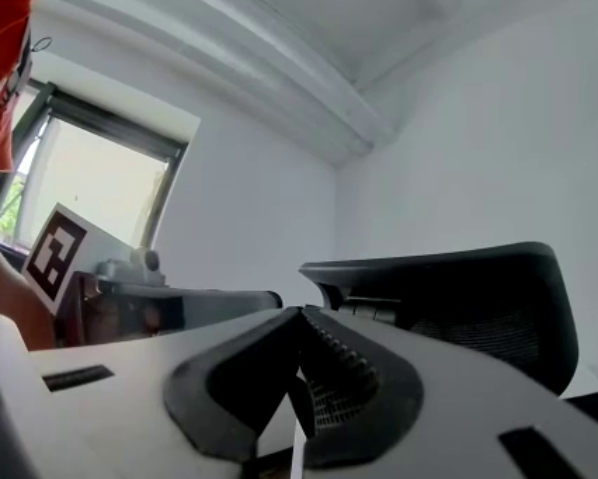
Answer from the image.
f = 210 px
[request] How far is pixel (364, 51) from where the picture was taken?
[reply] about 165.6 cm
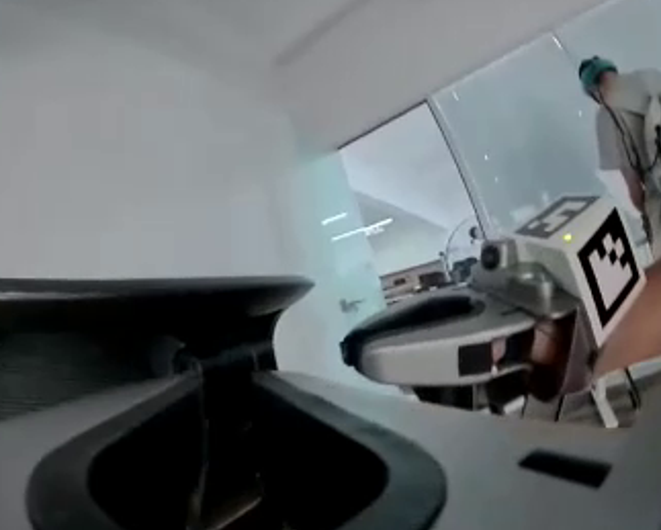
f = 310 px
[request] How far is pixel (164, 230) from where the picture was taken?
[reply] about 119.8 cm
